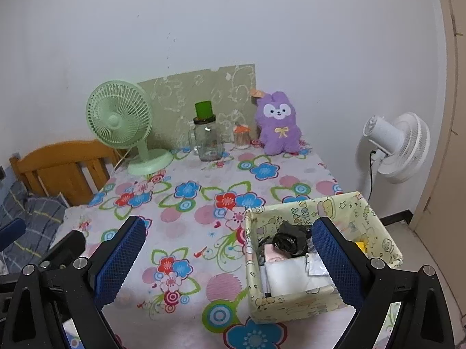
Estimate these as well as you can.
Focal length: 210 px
**Moving the purple plush bunny horizontally to reach the patterned box at column 380, row 226: right or left?**
Right

**Is the purple plush bunny too wide for the robot's fingers, which open to 20 centimeters?**
No

**i need to know: does the purple plush bunny go farther from the camera or closer to the camera when it's moved to the patterned box at column 380, row 226?**
Closer

**Moving the patterned box at column 380, row 226 toward the purple plush bunny: up or down, as seen in the picture?**
Up

